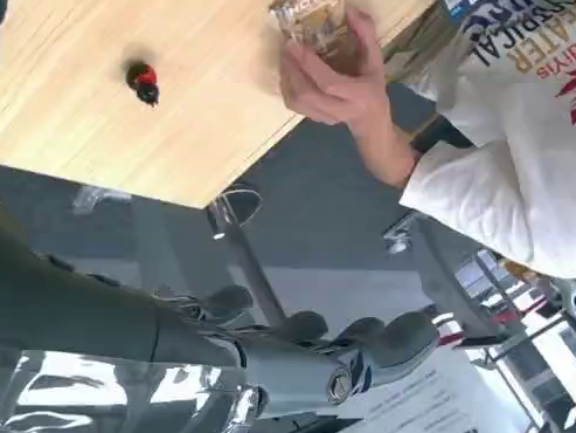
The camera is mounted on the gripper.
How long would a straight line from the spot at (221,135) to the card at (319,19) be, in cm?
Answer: 15.5
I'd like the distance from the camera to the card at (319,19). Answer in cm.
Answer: 44.5
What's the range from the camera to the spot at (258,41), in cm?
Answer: 44.2
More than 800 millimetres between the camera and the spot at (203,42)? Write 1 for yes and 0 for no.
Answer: 0
